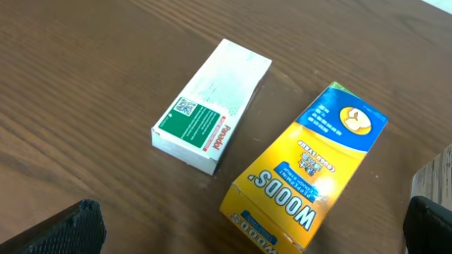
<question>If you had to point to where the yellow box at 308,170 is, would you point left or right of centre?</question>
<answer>right</answer>
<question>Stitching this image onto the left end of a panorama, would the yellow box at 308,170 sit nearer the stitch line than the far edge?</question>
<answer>yes</answer>
